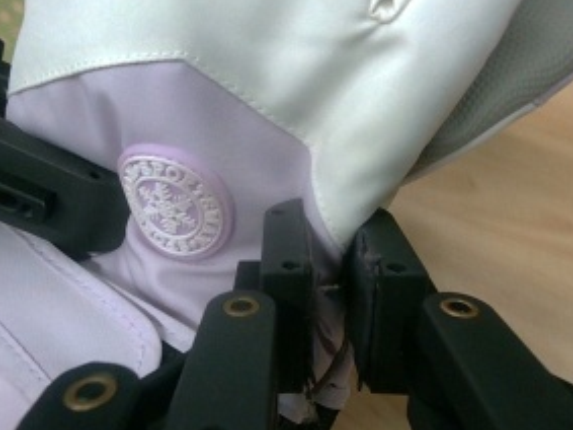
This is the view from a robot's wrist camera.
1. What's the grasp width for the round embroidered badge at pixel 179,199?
2.1 cm.
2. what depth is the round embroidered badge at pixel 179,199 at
9.5 cm.
